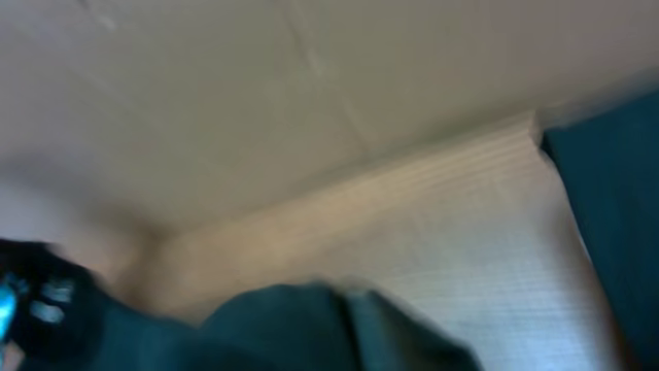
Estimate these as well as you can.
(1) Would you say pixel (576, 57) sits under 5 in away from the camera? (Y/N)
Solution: N
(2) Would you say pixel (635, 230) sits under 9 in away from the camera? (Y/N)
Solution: Y
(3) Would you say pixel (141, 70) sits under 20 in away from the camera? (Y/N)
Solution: Y
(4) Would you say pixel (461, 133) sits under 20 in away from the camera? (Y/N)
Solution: Y
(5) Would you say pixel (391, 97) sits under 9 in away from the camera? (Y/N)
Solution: N
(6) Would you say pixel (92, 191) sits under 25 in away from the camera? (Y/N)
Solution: Y
